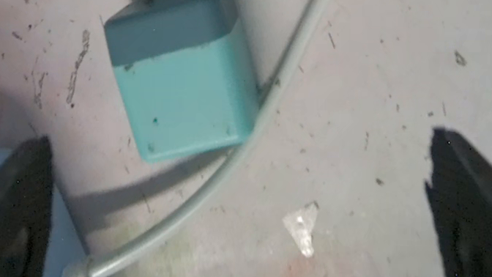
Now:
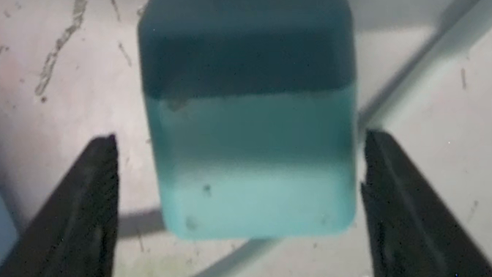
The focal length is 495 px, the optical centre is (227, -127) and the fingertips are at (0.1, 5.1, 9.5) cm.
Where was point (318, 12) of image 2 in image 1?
out of view
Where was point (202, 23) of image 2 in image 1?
[138, 16]
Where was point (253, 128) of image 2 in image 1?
[174, 74]
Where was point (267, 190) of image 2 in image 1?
[190, 115]
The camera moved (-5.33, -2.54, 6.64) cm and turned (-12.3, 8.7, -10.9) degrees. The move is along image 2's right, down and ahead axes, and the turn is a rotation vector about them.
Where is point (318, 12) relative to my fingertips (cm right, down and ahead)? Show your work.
Match in image 1: out of view, so can't triangulate
Depth by eye ≈ 9.4 cm
Right of the camera ≈ 1.7 cm
Down from the camera ≈ 2.4 cm
From the fingertips = (right, down, depth) - fingertips = (1.7, 2.4, 9.4) - (0.1, 5.1, 9.5) = (1.6, -2.7, -0.1) cm
Between the fingers? no
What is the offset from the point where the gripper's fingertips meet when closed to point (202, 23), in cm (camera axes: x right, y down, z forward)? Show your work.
Match in image 1: (138, 16)
Lens distortion: small
Without the rotation = (138, 16) rotated by (12.3, -8.7, 10.9) degrees = (46, -116)
Shift in x = 46 - 202 = -156 px
Pixels from centre = 46 - 227 = -181 px
Depth = (focal length × move right - pixels from centre × move ahead) / shift = (495 × (-5.33) - (-181) × 6.64) / (-156) = (-2638.35 - (-1201.84)) / (-156) = -1436.51 / (-156) = 9.2 cm
Right of the camera ≈ -0.5 cm
Down from the camera ≈ 2.6 cm
From the fingertips = (right, down, depth) - fingertips = (-0.5, 2.6, 9.2) - (0.1, 5.1, 9.5) = (-0.6, -2.5, -0.3) cm
Between the fingers? no
